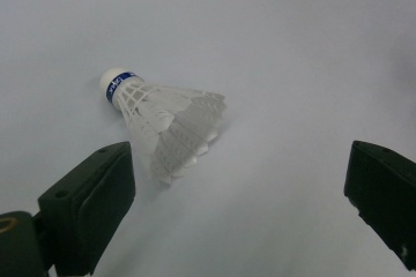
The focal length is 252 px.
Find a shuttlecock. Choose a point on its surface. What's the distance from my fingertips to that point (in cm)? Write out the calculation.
Where the fingertips would meet: at (236, 155), depth ≈ 11.4 cm
Shuttlecock: at (159, 124), depth ≈ 12.2 cm
Forward = object depth − fingertip depth = 12.2 − 11.4 = 0.8 cm
Right of the fingertips ≈ -3.6 cm
Down from the fingertips ≈ -1.5 cm
Distance = √(forward² + right² + down²) = √(0.8² + (-3.6)² + (-1.5)²) = 4.0 cm
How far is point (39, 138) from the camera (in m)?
0.15
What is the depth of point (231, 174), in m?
0.18
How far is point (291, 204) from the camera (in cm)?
18.2
